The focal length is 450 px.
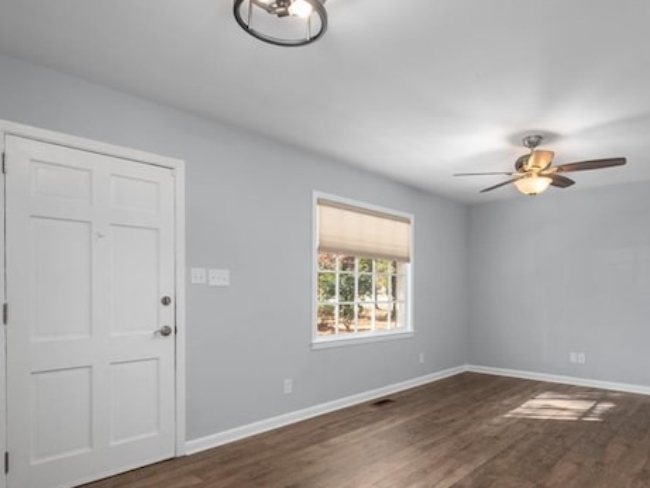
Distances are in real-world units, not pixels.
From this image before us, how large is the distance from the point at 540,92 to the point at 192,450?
358cm

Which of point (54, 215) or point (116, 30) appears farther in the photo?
point (54, 215)

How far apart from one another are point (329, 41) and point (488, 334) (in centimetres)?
515

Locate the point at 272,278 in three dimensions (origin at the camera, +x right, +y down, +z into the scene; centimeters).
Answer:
(-45, 31, 410)

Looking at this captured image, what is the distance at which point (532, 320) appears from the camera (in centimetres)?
591

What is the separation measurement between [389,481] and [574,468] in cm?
131

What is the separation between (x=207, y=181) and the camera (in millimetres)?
3701

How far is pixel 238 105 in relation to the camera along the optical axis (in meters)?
3.40

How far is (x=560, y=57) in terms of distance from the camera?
2.49 m

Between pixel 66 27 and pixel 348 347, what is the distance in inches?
139

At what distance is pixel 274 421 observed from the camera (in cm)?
398

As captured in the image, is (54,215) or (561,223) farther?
(561,223)

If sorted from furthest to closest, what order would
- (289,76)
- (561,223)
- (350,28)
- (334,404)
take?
(561,223)
(334,404)
(289,76)
(350,28)

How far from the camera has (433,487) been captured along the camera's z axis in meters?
2.72

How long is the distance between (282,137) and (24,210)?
77.9 inches

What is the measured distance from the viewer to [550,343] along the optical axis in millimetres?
5708

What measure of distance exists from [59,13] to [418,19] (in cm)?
176

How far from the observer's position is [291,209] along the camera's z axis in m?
4.29

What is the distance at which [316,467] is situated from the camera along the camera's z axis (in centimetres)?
311

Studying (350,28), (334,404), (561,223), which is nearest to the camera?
(350,28)

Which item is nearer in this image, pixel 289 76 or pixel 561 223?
pixel 289 76

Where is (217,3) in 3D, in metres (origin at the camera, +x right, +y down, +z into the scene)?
(-0.49, -1.13, 2.23)

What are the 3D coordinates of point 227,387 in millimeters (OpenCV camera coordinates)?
(-772, 1160, 3703)
